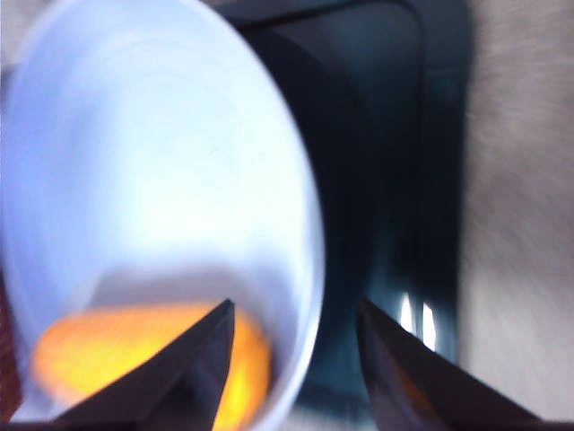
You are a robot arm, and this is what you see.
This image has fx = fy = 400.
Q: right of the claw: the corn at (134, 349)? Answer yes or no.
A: no
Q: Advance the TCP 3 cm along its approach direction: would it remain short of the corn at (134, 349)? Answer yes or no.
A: no
